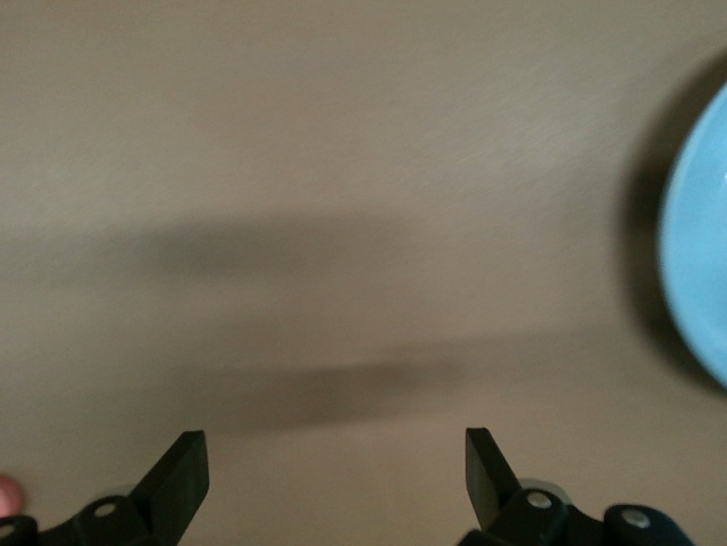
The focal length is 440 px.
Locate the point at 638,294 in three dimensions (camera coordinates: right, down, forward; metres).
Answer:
(0.143, 0.010, 0.229)

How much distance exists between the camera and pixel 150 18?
0.687ft

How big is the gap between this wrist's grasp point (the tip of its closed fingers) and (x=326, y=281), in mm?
88

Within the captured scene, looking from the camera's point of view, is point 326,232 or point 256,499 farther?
point 256,499

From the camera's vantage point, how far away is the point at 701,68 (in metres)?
0.21

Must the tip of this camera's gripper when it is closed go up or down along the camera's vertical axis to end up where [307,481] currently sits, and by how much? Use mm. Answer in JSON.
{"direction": "down", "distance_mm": 59}

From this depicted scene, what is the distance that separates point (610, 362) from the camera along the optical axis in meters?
0.24

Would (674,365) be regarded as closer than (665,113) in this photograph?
No

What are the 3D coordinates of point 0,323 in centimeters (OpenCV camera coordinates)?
(-19.8, 2.6, 23.6)

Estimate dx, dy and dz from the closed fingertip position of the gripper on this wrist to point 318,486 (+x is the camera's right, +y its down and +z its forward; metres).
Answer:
(-0.016, 0.061, 0.087)

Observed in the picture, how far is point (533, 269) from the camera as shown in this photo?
228 mm

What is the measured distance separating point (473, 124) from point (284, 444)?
198mm

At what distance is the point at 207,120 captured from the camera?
8.55 inches

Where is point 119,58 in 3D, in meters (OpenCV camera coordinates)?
(-0.120, -0.106, 0.213)

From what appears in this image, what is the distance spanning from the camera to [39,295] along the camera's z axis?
0.23 metres

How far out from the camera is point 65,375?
241mm

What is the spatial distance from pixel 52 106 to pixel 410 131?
0.586 feet

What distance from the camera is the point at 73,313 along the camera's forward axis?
9.24 inches

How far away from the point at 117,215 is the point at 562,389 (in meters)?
0.25

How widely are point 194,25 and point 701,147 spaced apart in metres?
0.24

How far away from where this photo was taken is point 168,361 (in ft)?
0.78

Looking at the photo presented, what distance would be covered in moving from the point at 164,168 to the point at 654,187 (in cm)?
24.8

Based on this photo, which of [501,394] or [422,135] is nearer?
[422,135]

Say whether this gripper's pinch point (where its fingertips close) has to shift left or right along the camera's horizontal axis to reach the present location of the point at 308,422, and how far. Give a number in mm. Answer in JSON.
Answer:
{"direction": "left", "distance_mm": 21}
